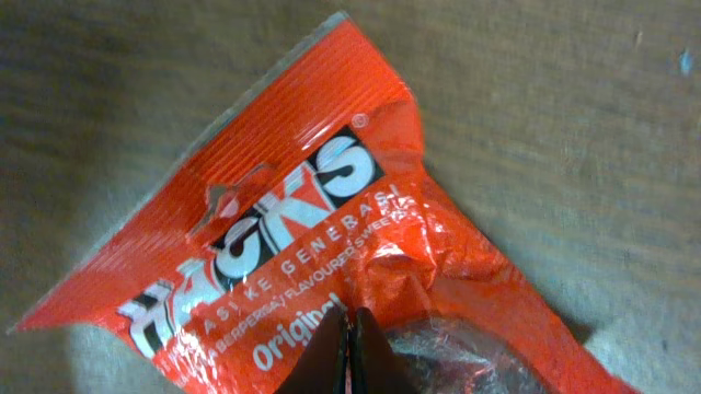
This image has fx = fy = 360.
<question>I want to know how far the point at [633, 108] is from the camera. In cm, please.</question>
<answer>11.4 centimetres.</answer>
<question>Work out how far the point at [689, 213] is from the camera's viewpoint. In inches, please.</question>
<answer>4.7 inches.</answer>
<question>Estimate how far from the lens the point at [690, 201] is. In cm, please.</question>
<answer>11.8 centimetres.</answer>
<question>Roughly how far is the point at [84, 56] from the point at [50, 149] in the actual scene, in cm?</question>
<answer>3.4 centimetres.</answer>
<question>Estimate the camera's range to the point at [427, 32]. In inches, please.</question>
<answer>4.4 inches.</answer>
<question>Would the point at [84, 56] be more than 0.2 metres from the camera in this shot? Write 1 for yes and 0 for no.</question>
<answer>0</answer>
